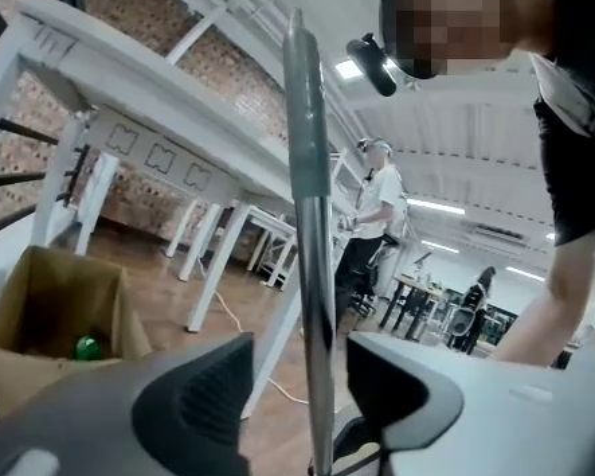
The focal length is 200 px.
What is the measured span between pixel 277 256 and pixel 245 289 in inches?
45.00

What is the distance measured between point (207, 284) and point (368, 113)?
10.704 ft

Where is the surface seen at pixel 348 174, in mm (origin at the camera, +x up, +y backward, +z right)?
(903, -2756, 719)

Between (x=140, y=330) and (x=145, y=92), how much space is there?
1.481ft

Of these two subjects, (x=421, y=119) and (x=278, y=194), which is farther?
(x=421, y=119)

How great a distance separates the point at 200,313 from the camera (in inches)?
34.05

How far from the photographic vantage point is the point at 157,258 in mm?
1454

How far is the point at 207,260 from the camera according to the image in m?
2.071

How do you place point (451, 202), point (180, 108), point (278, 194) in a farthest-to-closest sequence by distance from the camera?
point (451, 202), point (278, 194), point (180, 108)

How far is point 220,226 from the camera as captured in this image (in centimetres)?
219.1

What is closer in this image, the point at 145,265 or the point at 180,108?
the point at 180,108

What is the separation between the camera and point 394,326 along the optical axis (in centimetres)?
287.2

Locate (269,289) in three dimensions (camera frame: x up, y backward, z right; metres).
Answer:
(-0.569, -2.172, -0.309)

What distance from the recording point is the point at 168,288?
1131 millimetres

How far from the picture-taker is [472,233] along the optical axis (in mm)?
3914

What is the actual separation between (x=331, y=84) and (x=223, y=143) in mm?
2539

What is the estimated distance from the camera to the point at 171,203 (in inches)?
69.41

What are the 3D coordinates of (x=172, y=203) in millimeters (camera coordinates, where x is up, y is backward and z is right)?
(336, -1771, -1205)

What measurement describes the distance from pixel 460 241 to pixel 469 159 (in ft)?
8.002

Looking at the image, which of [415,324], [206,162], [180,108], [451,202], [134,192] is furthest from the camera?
[451,202]

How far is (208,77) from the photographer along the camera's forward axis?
1641 mm

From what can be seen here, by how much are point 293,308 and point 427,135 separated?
3404mm

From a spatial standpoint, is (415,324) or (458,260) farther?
(458,260)
